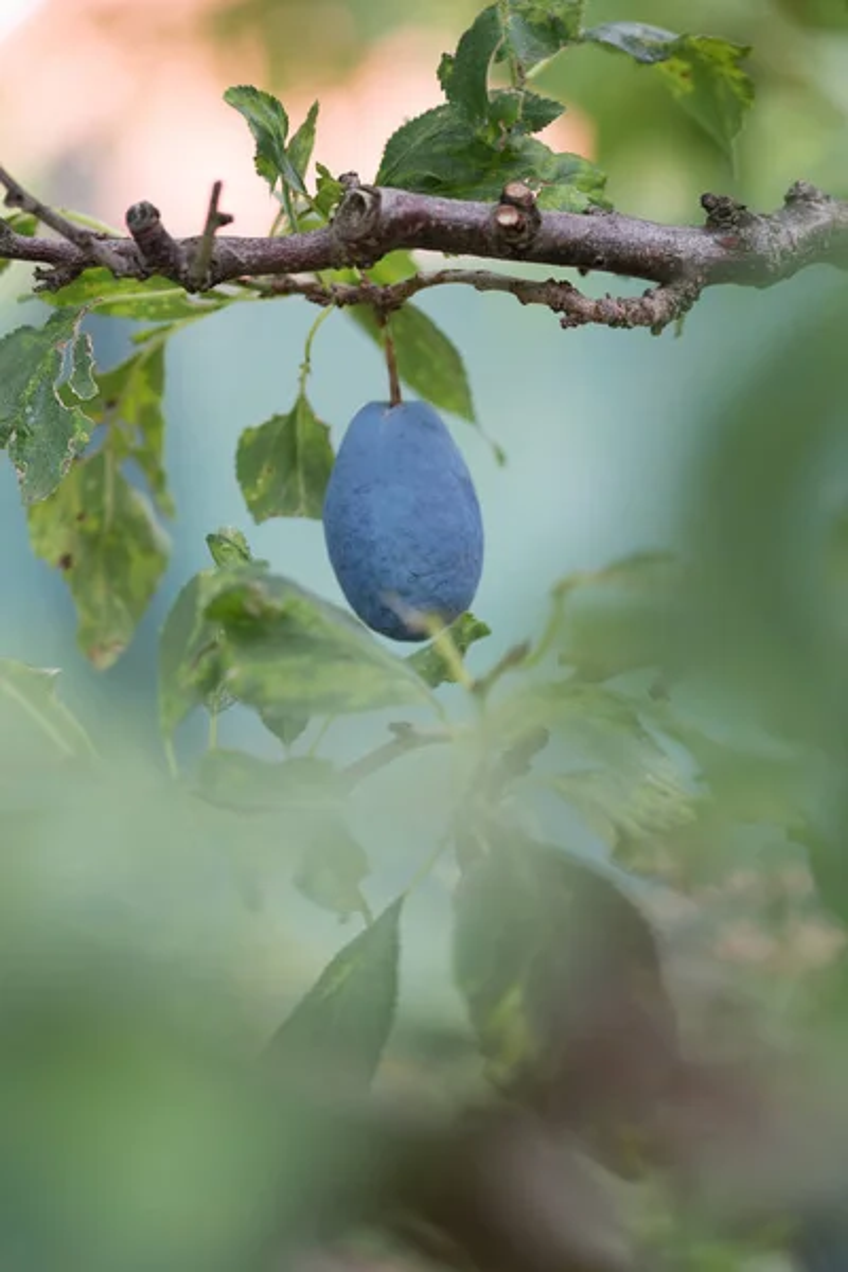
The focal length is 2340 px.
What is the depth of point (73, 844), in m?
0.261
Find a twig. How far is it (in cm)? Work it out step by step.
Pixel: (208, 242)
Edge pixels: (196, 289), (221, 183)
Size in pixels = √((221 − 196)² + (289 − 183)²) = 109 px
True size ≈ 1.9 cm
Distance from the camera = focal length × true size ÷ size in pixels = 2340 × 1.9 ÷ 109 = 40.8 cm
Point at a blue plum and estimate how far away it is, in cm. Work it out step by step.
Pixel: (403, 520)
Edge pixels: (386, 403), (416, 639)
Size in pixels = √((416 − 386)² + (639 − 403)²) = 238 px
True size ≈ 4.9 cm
Distance from the camera = focal length × true size ÷ size in pixels = 2340 × 4.9 ÷ 238 = 48.2 cm
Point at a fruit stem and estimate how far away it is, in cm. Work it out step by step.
Pixel: (391, 361)
Edge pixels: (380, 310), (397, 405)
Size in pixels = √((397 − 380)² + (405 − 310)²) = 97 px
True size ≈ 2.1 cm
Distance from the camera = focal length × true size ÷ size in pixels = 2340 × 2.1 ÷ 97 = 50.7 cm
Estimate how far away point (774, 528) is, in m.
0.224
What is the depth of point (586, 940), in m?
0.326
